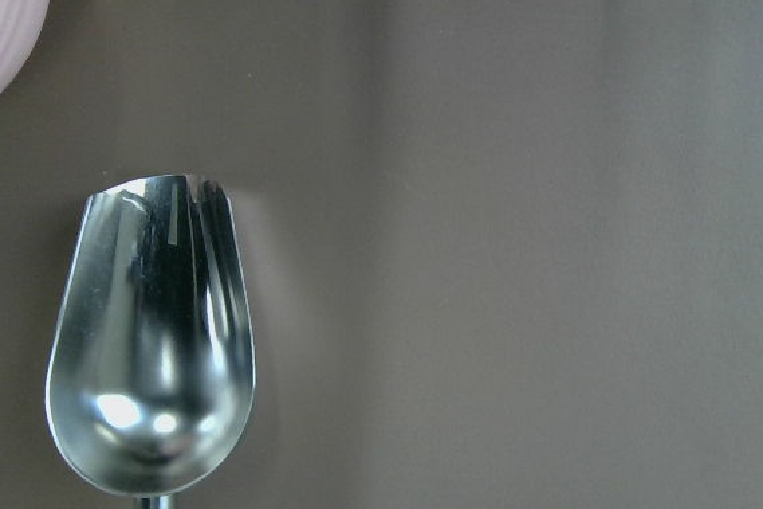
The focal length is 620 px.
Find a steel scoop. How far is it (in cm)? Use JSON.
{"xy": [150, 384], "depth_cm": 29.0}
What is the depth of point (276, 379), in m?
0.31
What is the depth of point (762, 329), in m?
0.30
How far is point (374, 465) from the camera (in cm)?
31.1
